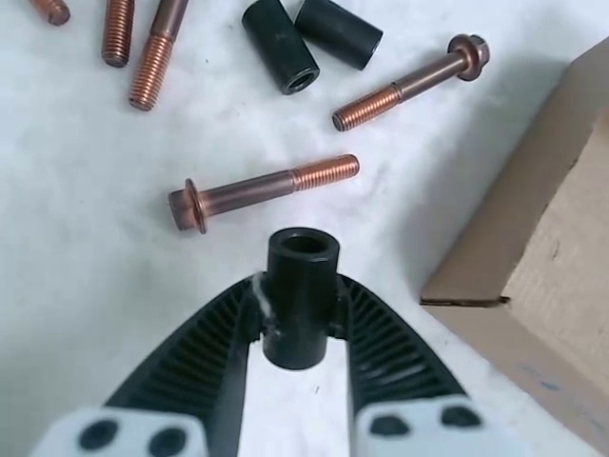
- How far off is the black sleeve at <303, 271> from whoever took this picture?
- 0.109 m
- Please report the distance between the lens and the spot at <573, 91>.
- 0.192 m
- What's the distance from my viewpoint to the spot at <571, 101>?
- 0.188 m
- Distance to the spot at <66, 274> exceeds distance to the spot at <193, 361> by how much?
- 0.058 m
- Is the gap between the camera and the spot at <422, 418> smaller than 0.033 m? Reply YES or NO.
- NO
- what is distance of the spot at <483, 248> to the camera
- 0.164 m
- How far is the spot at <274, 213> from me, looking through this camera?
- 0.172 m
